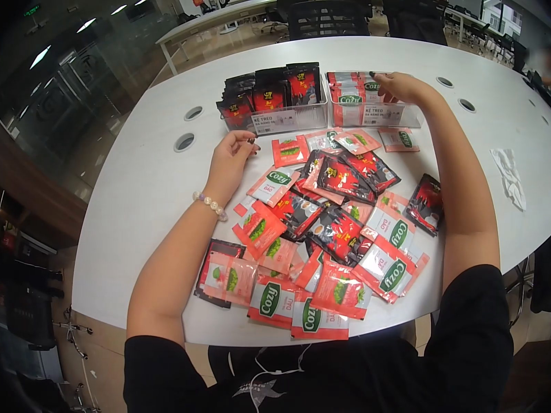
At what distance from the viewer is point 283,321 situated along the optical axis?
251mm

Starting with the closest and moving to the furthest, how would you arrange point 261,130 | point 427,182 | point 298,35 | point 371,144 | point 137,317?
point 137,317
point 427,182
point 371,144
point 261,130
point 298,35

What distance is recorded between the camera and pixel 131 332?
203mm

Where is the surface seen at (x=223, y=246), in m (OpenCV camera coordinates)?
(-0.081, 0.062, 0.317)

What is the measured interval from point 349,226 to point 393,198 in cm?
9.3

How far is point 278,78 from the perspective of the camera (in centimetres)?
36.0

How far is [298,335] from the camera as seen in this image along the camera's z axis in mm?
240

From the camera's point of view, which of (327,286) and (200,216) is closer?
(327,286)

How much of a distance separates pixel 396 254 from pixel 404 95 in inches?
9.29

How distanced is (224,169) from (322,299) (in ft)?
0.771

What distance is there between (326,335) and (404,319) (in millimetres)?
111

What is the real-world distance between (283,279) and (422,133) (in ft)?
1.283

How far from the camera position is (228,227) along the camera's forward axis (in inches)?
13.35

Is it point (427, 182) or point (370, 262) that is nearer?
point (370, 262)

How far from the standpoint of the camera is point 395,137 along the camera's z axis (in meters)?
0.349

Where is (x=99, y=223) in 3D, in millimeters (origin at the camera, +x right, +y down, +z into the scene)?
(-553, 52, 490)

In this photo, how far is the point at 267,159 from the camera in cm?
38.9

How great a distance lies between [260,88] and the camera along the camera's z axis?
0.359 meters

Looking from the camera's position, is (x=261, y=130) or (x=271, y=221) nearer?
(x=271, y=221)

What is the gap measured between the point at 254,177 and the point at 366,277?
24.9 centimetres

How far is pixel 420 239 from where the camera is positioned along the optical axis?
25.7cm

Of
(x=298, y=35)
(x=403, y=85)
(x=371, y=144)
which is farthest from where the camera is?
(x=298, y=35)

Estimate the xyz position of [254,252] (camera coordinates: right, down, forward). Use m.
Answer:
(-0.030, 0.066, 0.298)
